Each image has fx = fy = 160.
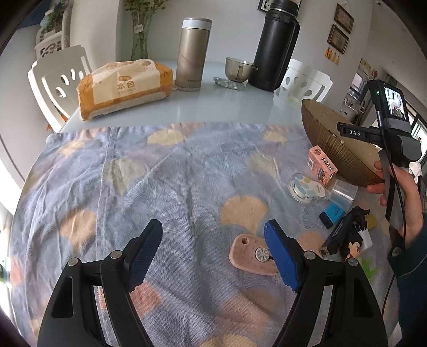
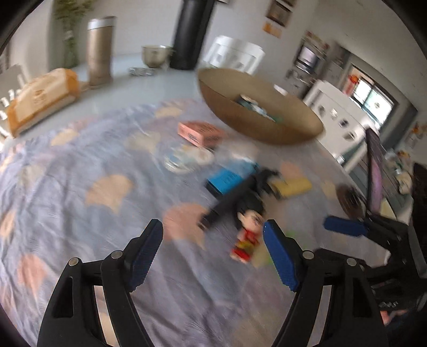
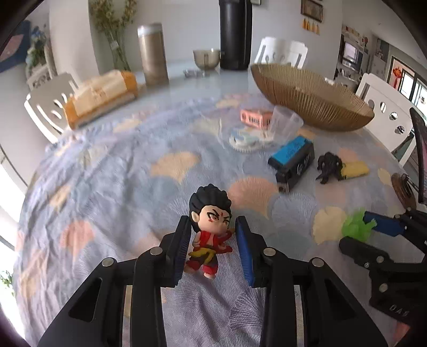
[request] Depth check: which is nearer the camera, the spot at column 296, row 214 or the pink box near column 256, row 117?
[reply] the spot at column 296, row 214
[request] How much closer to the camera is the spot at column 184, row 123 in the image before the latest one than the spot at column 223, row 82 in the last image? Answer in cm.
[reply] 17.6 cm
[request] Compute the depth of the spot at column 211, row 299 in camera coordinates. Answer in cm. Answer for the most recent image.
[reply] approx. 9.6 cm
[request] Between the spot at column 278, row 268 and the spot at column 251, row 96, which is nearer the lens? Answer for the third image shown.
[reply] the spot at column 278, row 268
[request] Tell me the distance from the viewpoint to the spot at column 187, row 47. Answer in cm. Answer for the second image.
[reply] approx. 41.9 cm
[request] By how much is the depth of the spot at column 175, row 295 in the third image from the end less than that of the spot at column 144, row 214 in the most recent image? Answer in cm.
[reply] 3.9 cm
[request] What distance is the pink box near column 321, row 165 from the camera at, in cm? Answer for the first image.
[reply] approx. 21.8 cm
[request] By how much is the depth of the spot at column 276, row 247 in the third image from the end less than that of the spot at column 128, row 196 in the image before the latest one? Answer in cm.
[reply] 6.6 cm
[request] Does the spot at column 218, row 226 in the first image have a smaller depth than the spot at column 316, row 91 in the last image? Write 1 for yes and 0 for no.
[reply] 1
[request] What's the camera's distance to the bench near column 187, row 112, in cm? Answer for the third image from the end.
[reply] approx. 28.9 cm
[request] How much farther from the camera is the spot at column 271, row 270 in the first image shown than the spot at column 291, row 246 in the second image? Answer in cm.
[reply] 4.6 cm
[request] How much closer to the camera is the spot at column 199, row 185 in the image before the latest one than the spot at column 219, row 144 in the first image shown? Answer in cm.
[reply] 4.7 cm
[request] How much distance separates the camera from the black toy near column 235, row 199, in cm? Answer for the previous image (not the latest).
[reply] approx. 16.0 cm
